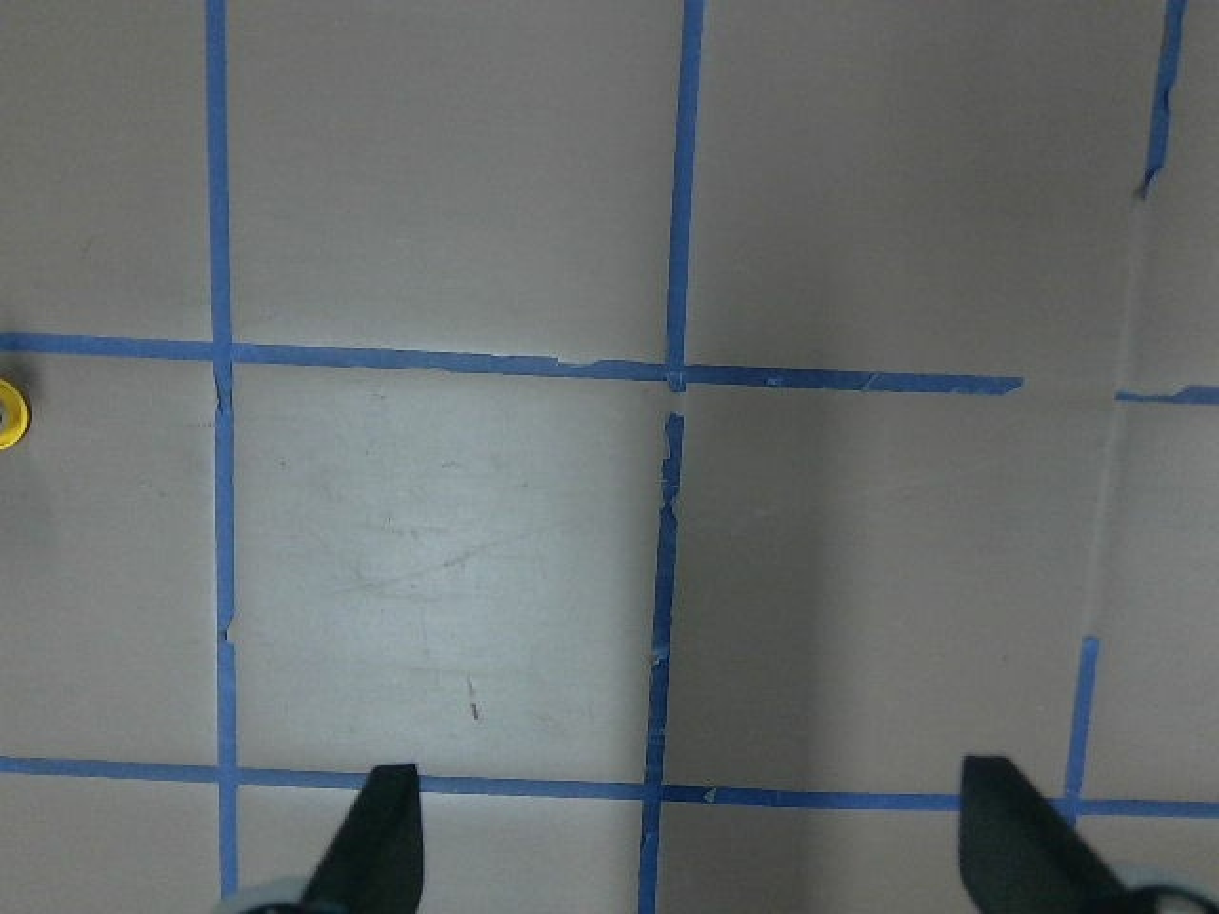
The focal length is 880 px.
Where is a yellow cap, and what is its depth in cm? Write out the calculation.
Location: (14, 410)
Edge pixels: (14, 387), (14, 444)
Apparent size = 444 - 387 = 57 px
True size ≈ 3.0 cm
Depth = focal length × true size / apparent size = 880 × 3.0 / 57 = 46.3 cm
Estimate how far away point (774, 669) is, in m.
0.495
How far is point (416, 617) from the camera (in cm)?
48.9
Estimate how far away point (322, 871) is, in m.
0.113
